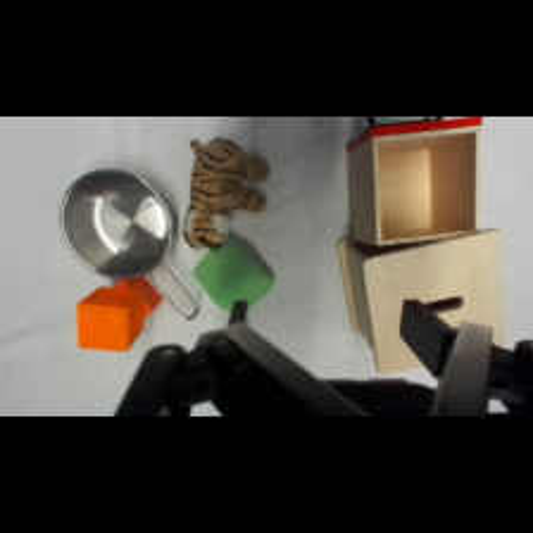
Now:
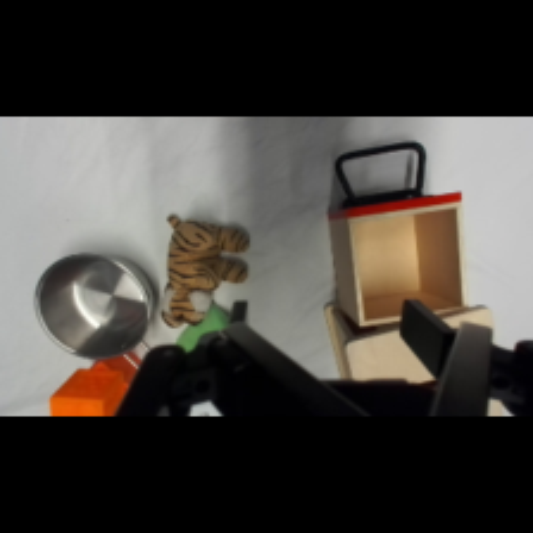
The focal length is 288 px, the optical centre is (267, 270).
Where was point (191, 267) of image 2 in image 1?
[215, 186]
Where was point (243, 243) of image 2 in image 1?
[264, 171]
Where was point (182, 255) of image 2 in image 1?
[206, 174]
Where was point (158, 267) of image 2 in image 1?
[178, 194]
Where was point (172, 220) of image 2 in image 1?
[194, 145]
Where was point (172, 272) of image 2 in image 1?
[196, 191]
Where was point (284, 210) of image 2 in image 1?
[304, 141]
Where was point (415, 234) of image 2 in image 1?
[429, 171]
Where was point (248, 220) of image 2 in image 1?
[269, 150]
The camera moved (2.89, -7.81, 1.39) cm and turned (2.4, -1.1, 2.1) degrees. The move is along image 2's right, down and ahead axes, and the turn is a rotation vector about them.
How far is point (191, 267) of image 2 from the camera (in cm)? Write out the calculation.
Same point in image 1: (215, 186)
Lens distortion: small
With the camera's turn undone = (215, 186) rotated by (-2.4, 1.1, -2.1) degrees = (218, 201)
Disparity in y = 201 − 267 = -66 px
Pixels from centre = 201 − 270 = -69 px
Depth = (focal length × move down − pixels from centre × move ahead) ÷ disparity = (288 × (-7.81) − (-69) × 1.39) ÷ (-66) = (-2249.28 − (-95.91)) ÷ (-66) = -2153.37 ÷ (-66) = 32.6 cm
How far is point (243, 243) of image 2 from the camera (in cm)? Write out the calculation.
Same point in image 1: (264, 171)
Lens distortion: small
With the camera's turn undone = (264, 171) rotated by (-2.4, 1.1, -2.1) degrees = (266, 184)
Disparity in y = 184 − 243 = -59 px
Pixels from centre = 184 − 270 = -86 px
Depth = (focal length × move down − pixels from centre × move ahead) ÷ disparity = (288 × (-7.81) − (-86) × 1.39) ÷ (-59) = (-2249.28 − (-119.54)) ÷ (-59) = -2129.74 ÷ (-59) = 36.1 cm
